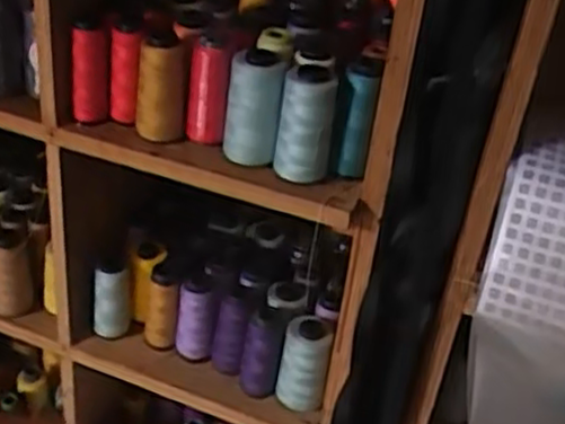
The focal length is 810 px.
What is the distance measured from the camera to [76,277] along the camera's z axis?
0.965 meters

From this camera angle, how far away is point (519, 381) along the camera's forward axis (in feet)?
2.331

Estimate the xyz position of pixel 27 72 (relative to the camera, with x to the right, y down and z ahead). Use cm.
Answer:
(-26.9, -14.7, 82.5)

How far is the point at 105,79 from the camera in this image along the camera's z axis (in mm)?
797

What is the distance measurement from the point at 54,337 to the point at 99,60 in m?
0.405

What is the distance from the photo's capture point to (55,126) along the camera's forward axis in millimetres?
809

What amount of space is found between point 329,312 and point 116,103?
0.345 meters

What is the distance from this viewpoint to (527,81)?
2.210 ft

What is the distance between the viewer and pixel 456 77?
0.688 metres

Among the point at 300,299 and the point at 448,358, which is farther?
the point at 300,299

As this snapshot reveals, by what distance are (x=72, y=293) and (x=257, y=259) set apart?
23.4 cm

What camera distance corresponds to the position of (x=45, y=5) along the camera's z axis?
734 mm

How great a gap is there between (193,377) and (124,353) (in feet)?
0.310

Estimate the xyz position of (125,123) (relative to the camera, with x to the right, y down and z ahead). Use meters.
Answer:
(-0.161, -0.091, 0.816)

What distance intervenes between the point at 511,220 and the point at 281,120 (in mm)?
214

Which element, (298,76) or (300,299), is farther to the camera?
(300,299)

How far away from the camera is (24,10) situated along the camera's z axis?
79.0cm

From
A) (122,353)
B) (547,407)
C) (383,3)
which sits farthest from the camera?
(122,353)

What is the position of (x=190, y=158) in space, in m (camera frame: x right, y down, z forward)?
(-0.092, -0.053, 0.794)

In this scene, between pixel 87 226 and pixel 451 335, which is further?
pixel 87 226

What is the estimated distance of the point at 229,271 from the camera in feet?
3.237

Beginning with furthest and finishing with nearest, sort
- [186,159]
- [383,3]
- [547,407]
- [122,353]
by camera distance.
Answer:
[122,353]
[383,3]
[186,159]
[547,407]

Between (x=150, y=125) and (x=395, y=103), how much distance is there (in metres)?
0.251
